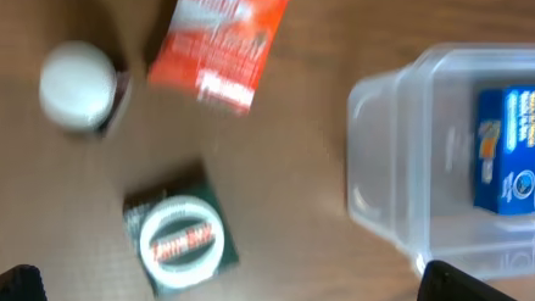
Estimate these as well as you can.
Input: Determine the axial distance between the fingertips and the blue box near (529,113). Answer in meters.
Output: Roughly 0.212 m.
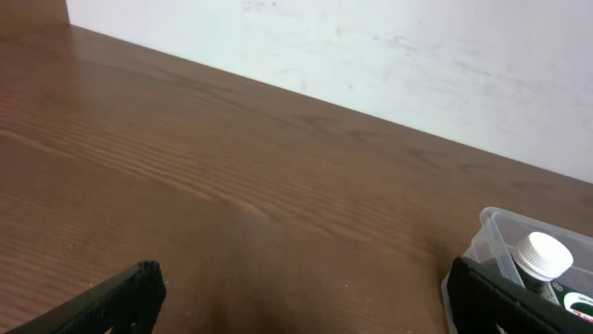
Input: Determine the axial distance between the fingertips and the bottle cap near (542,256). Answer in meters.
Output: Roughly 0.090 m.
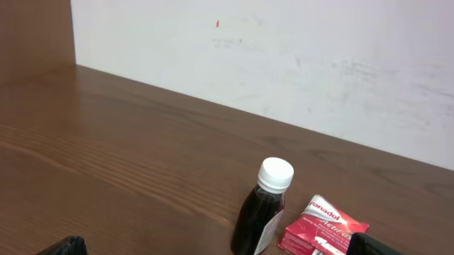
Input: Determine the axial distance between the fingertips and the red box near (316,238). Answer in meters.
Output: Roughly 0.147 m.
